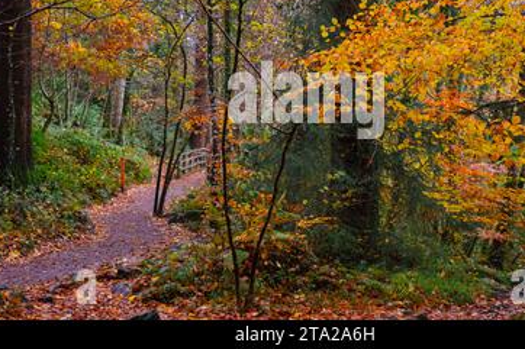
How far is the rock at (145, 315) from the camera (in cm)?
502.3
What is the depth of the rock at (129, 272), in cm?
801.2
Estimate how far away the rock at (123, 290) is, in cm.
720.3
